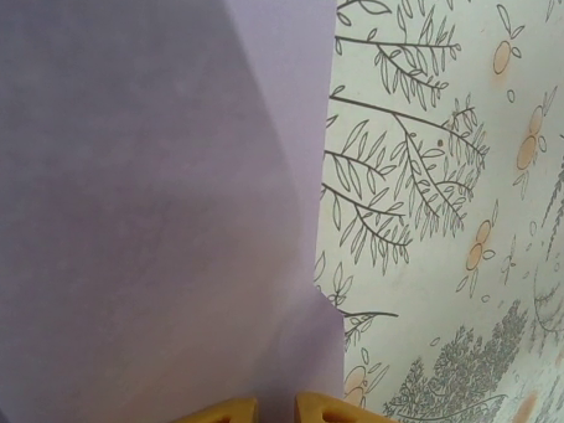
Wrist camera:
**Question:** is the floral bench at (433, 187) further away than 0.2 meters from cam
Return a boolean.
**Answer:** false

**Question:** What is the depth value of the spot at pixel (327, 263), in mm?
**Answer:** 97 millimeters

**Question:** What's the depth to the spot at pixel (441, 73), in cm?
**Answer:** 10.6 centimeters

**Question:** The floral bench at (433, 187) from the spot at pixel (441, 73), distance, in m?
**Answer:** 0.027 meters

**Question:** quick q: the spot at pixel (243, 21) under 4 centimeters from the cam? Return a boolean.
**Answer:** false

